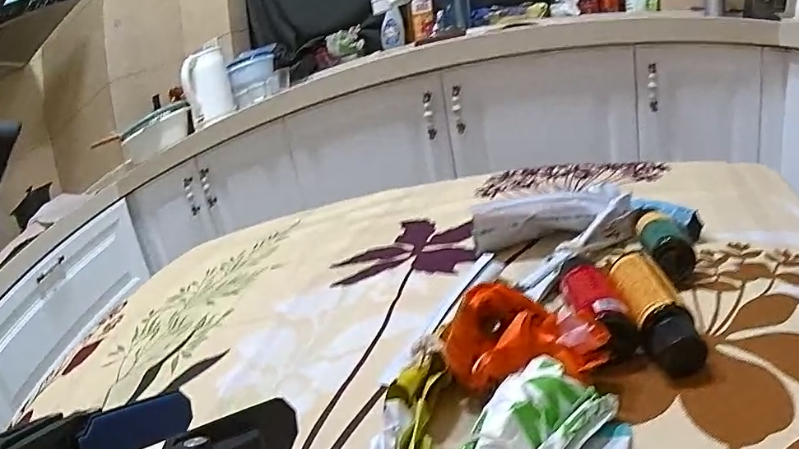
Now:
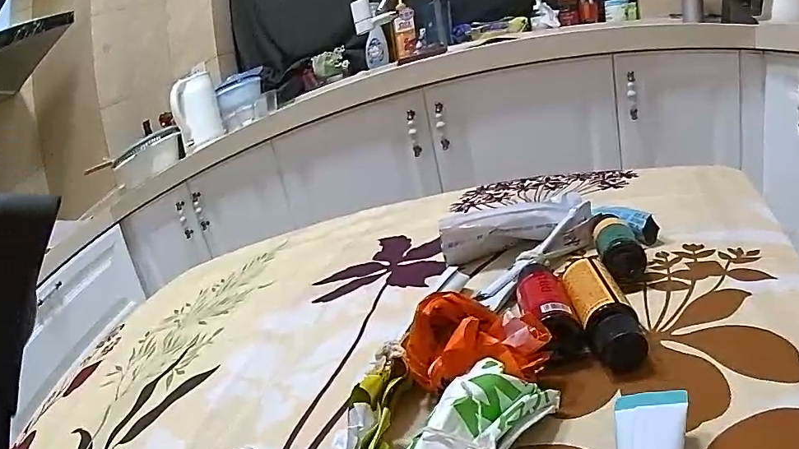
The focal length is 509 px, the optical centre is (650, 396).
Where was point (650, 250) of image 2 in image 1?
[696, 248]
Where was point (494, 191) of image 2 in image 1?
[521, 177]
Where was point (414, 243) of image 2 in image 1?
[438, 228]
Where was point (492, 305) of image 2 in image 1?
[534, 297]
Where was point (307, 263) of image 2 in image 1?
[322, 244]
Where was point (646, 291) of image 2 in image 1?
[695, 291]
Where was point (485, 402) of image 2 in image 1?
[546, 408]
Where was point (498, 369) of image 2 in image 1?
[557, 371]
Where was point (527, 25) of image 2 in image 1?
[546, 12]
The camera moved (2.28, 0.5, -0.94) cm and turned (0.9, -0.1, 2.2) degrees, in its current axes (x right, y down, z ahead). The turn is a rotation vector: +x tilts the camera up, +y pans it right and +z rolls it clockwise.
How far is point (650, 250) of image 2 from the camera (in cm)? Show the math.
Same point in image 1: (696, 248)
Lens distortion: small
Without the rotation = (696, 248) rotated by (-0.9, 0.1, -2.2) degrees = (691, 255)
Disparity in x = 691 - 650 = 41 px
Pixels from centre = 691 - 650 = 41 px
Depth = (focal length * move right - pixels from centre * move ahead) / disparity = (509 * 2.28 - 41 * (-0.94)) / 41 = (1160.52 - (-38.54)) / 41 = 1199.06 / 41 = 29.2 cm
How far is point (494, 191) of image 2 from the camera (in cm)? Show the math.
Same point in image 1: (521, 177)
Lens distortion: too large to triangulate
Depth by eye ~ 43.5 cm
